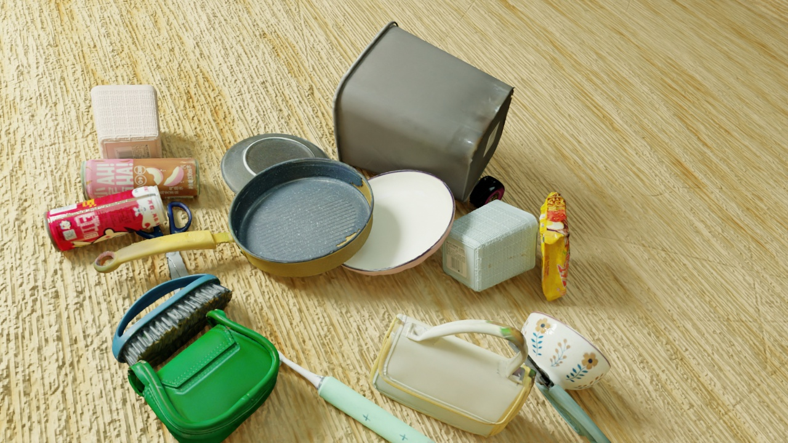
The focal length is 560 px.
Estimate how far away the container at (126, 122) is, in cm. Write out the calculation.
Edges: (126, 85), (126, 158)
True size parallel to the image plane ≈ 10.7 cm
Apparent size = 158 - 85 = 73 px
Depth = focal length · true size / apparent size = 560 · 10.7 / 73 = 82.1 cm
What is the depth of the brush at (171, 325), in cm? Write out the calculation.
Edges: (116, 359), (215, 276)
True size parallel to the image plane ≈ 14.8 cm
Apparent size = √((215 - 116)² + (359 - 276)²) = 129 px
Depth = focal length · true size / apparent size = 560 · 14.8 / 129 = 64.2 cm
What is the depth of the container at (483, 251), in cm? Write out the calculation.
Edges: (442, 246), (536, 246)
True size parallel to the image plane ≈ 13.4 cm
Apparent size = 536 - 442 = 94 px
Depth = focal length · true size / apparent size = 560 · 13.4 / 94 = 79.8 cm
